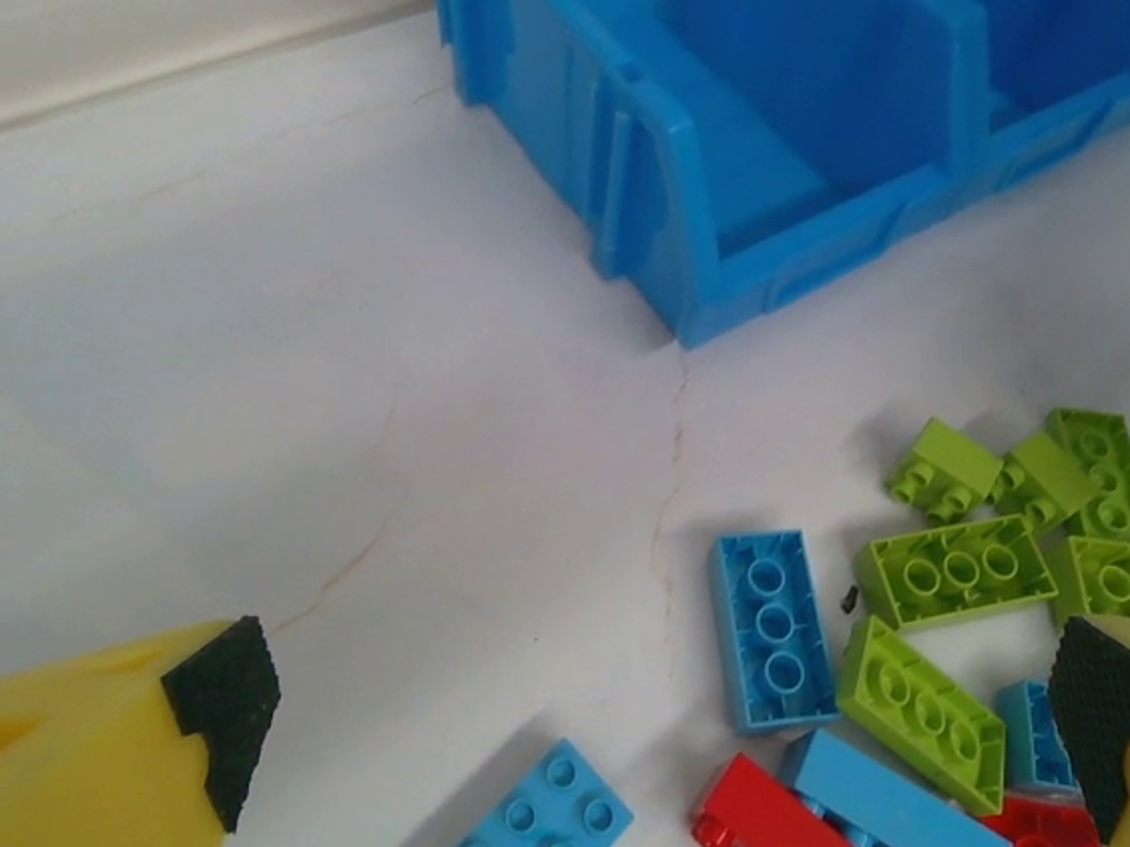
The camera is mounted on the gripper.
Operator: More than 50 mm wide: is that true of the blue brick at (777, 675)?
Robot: no
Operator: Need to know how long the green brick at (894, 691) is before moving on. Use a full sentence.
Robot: The overall length of the green brick at (894, 691) works out to 64 mm.
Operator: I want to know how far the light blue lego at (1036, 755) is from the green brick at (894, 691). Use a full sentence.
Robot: Going straight from the light blue lego at (1036, 755) to the green brick at (894, 691) covers 49 mm.
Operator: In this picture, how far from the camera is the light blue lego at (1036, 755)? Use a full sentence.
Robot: The light blue lego at (1036, 755) sits 252 mm from the camera.
